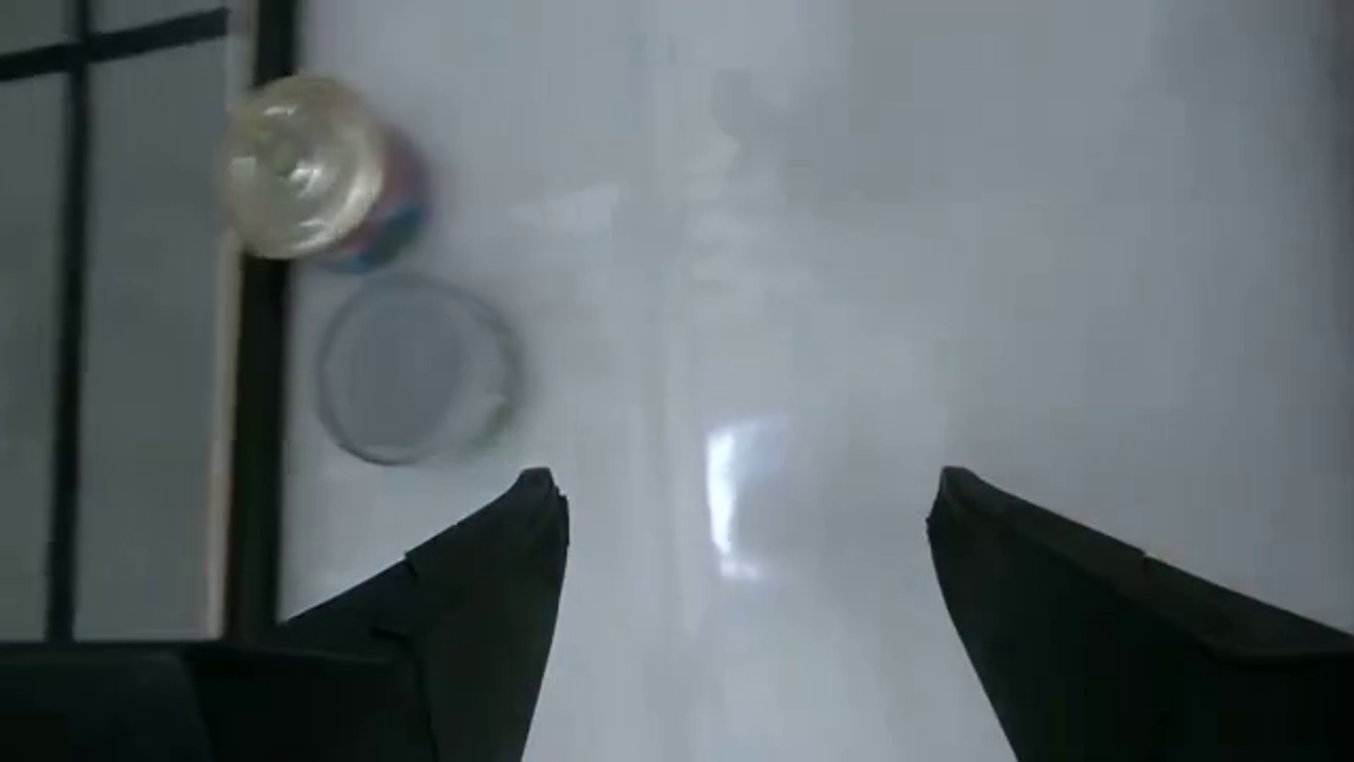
### Test: the silver-lidded can width greater than 0.038 m? Write 1 for yes and 0 for no.
1

### Depth of the silver-lidded can from the viewer? Use a full sentence.
The picture puts the silver-lidded can at a depth of 0.302 m.

